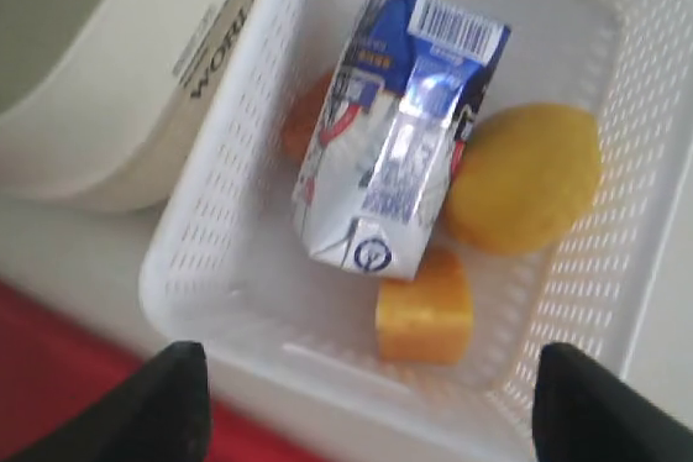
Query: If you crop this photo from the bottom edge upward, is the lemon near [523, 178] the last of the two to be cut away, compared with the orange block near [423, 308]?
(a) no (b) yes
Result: (b)
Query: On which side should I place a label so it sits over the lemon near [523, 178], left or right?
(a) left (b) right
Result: (b)
